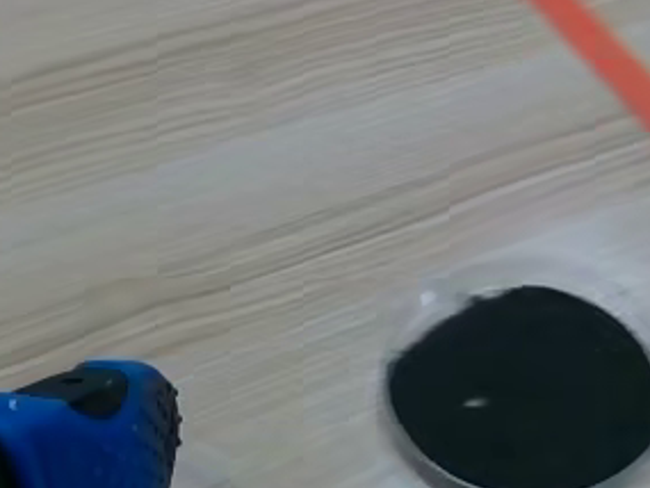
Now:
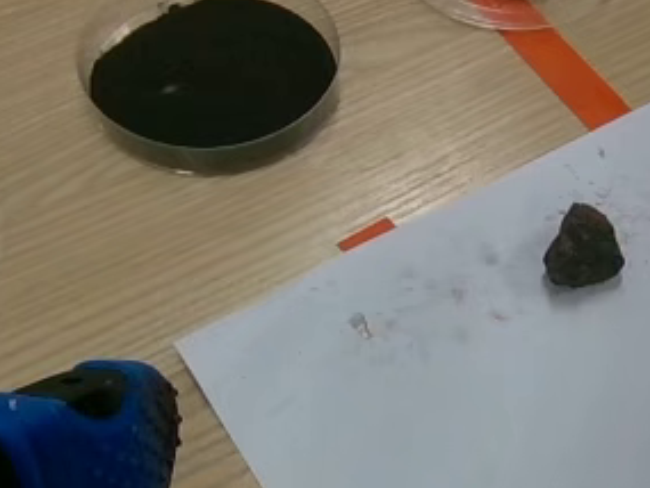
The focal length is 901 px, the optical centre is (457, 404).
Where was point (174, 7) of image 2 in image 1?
[478, 300]
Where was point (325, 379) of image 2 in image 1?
out of view
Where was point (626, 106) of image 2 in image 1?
out of view
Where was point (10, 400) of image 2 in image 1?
on the gripper
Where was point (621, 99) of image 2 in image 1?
out of view
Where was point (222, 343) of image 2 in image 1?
out of view
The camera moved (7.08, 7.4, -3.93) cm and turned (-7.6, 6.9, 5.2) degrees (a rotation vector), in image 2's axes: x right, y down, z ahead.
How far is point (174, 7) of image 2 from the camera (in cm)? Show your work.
In image 1: (478, 300)
Lens distortion: small
With the camera's turn undone = (478, 300) rotated by (7.6, -6.9, -5.2) degrees = (353, 179)
Parallax in x = 353 - 174 = 179 px
Pixels from centre = 353 - 457 = -104 px
Depth = (focal length * move right - pixels from centre * move ahead) / parallax = (901 * 7.08 - (-104) * (-3.93)) / 179 = (6379.08 - 408.72) / 179 = 5970.36 / 179 = 33.4 cm
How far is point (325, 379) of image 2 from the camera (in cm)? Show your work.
In image 1: out of view, so can't triangulate
Estimated depth ≈ 26.7 cm
